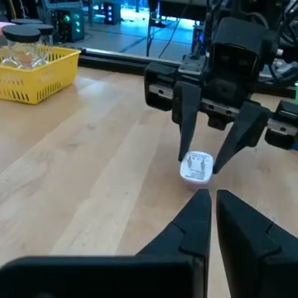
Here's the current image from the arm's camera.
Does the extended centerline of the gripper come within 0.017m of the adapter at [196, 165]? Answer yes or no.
No
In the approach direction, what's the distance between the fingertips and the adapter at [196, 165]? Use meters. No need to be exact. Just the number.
0.13
